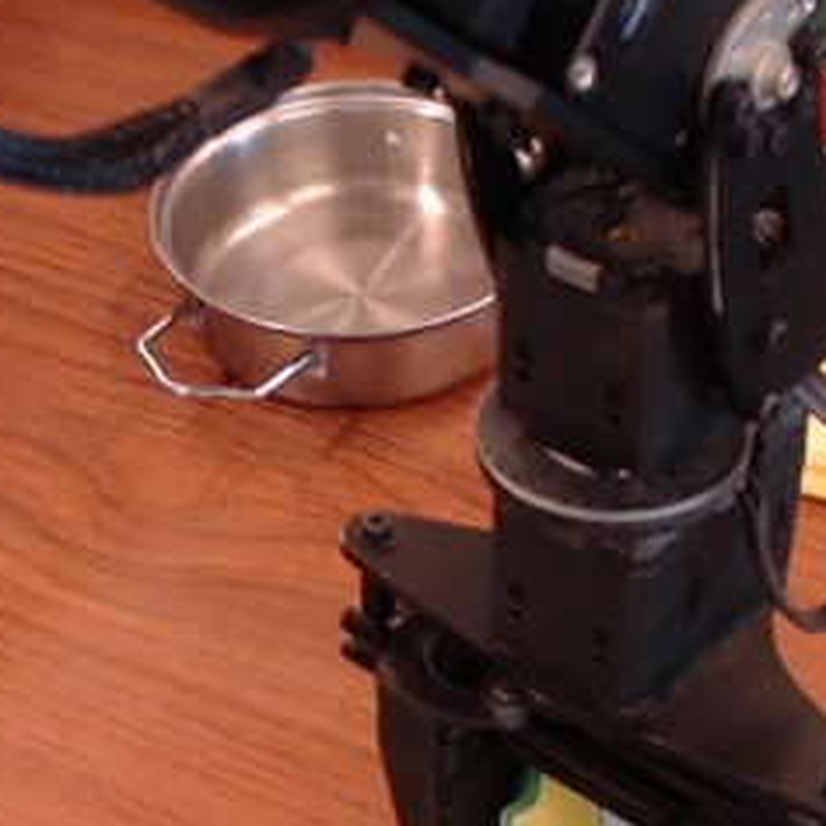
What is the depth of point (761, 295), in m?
0.28
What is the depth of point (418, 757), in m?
0.36
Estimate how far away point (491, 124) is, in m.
0.29
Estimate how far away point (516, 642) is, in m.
0.33
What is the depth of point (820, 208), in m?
0.28
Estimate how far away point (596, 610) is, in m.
0.31
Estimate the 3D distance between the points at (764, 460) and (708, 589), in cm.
2.2
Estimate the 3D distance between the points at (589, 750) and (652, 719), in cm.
2.3
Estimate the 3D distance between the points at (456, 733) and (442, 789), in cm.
1.4
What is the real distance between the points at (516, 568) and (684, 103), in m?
0.09
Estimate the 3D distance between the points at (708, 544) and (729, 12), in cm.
9.4
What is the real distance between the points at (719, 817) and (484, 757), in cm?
5.8
